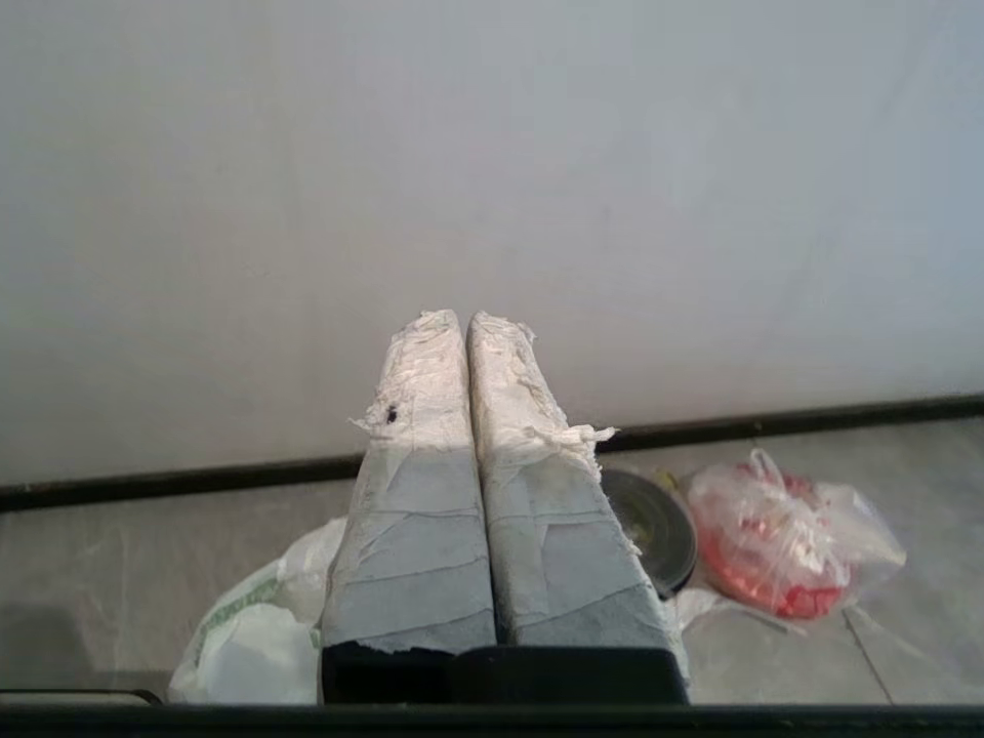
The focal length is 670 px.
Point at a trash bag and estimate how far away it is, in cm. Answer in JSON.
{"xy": [801, 549], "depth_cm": 73.3}
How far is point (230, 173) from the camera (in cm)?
56.8
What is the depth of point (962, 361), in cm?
87.5
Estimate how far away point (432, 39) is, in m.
0.503
